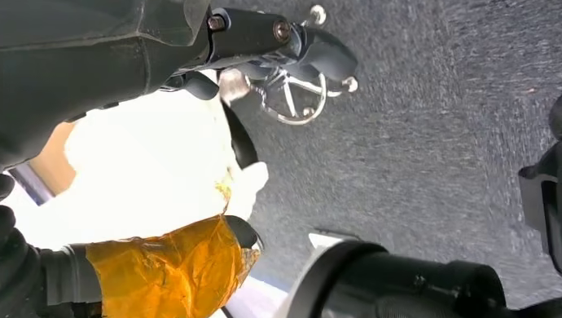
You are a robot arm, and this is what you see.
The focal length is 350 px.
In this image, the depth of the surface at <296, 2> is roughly 1.025 metres.
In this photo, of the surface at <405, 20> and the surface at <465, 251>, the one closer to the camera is the surface at <405, 20>.
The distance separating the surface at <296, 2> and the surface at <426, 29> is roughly 0.372 metres.
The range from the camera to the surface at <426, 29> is 0.856 metres.
